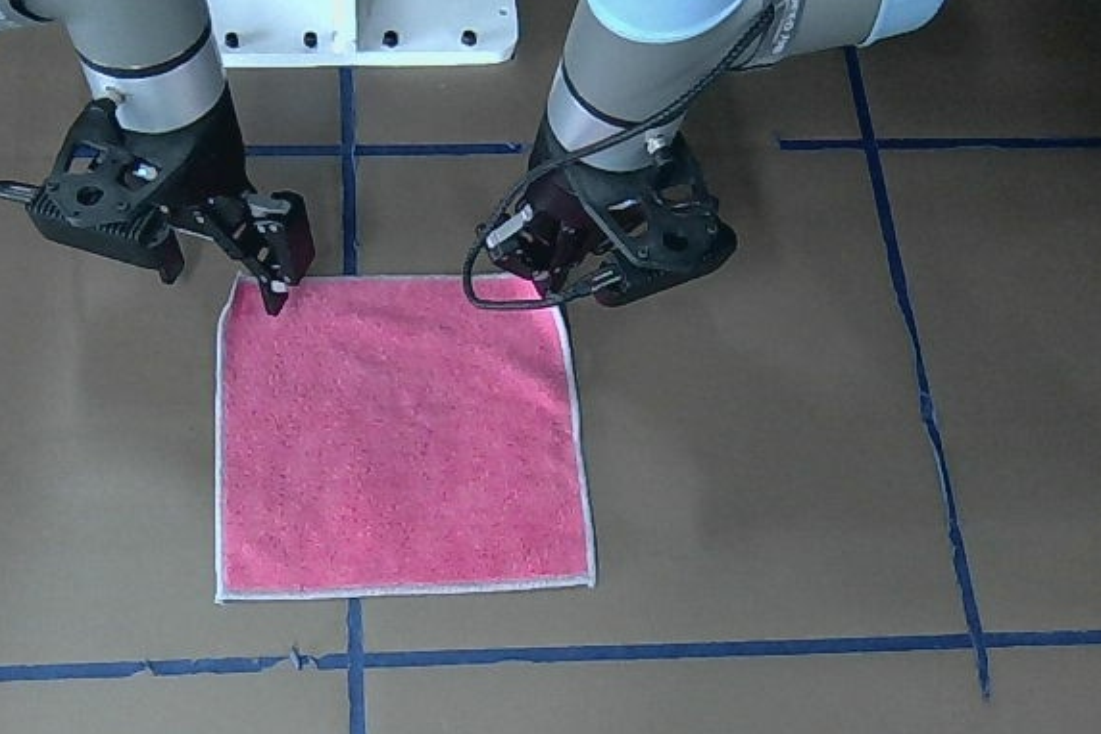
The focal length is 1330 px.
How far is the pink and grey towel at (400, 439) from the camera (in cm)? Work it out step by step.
Edges: (216, 439), (585, 439)
Actual size ~ 24.9 cm
Size in pixels = 585 - 216 = 369 px
Depth = focal length * actual size / size in pixels = 1330 * 24.9 / 369 = 89.7 cm
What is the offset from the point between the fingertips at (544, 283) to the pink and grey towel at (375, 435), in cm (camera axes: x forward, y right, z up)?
-3.4, -11.7, -10.8
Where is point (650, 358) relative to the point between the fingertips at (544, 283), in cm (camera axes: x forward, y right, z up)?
0.2, 7.4, -5.2
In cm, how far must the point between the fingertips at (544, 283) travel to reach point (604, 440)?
12.0
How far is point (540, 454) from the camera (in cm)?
89.7
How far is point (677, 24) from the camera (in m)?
0.634
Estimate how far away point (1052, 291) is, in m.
0.972
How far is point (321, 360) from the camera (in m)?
0.925
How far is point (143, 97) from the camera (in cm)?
71.4
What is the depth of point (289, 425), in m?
0.899
